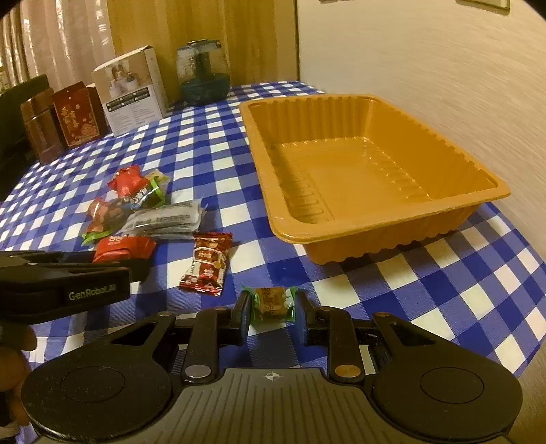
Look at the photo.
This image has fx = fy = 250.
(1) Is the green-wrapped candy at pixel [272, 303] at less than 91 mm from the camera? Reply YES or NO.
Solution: NO
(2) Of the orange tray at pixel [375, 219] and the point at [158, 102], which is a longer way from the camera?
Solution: point at [158, 102]
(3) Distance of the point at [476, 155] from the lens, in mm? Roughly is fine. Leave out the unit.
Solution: 239
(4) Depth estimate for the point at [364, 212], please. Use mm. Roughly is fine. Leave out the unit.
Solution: 237
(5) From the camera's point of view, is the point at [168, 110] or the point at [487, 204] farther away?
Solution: point at [168, 110]
